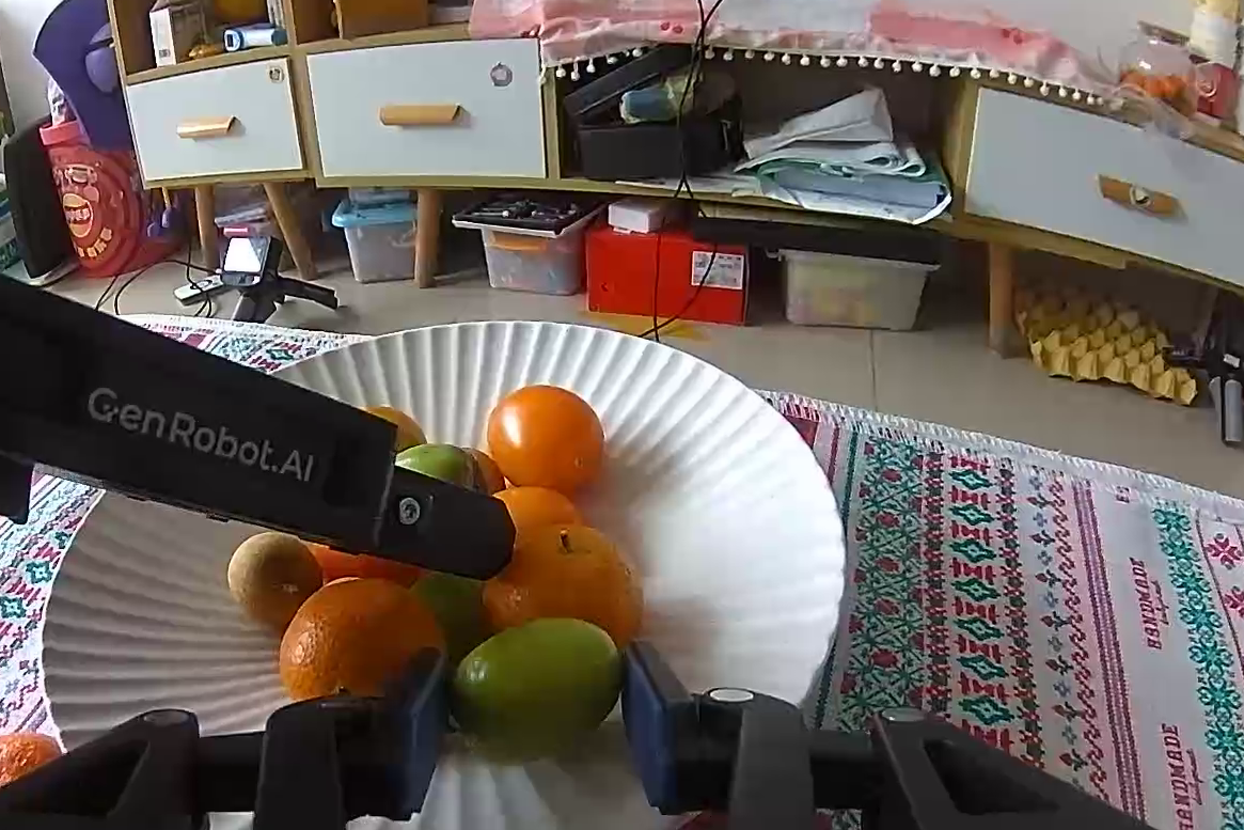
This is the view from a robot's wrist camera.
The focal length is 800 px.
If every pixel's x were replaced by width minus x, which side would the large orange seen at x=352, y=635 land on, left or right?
right
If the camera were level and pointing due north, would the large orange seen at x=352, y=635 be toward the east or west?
west
